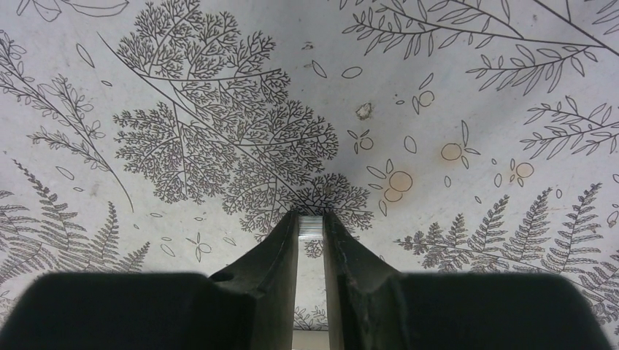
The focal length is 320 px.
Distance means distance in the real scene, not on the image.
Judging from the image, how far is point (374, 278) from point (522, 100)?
9.6 centimeters

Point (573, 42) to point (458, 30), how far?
4.0 centimeters

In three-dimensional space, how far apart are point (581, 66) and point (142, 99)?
16.5 centimeters

